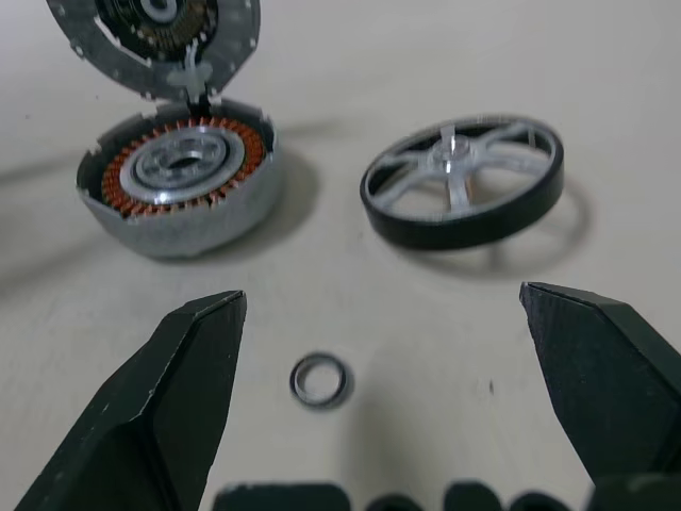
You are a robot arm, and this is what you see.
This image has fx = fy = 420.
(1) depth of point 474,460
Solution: Approx. 12.3cm.
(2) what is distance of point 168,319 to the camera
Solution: Approx. 7.6cm.
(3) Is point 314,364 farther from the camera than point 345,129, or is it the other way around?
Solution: Point 345,129.
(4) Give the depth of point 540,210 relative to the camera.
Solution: Approx. 15.3cm.
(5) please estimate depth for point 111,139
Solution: Approx. 21.3cm.
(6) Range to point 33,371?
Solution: Approx. 16.3cm.
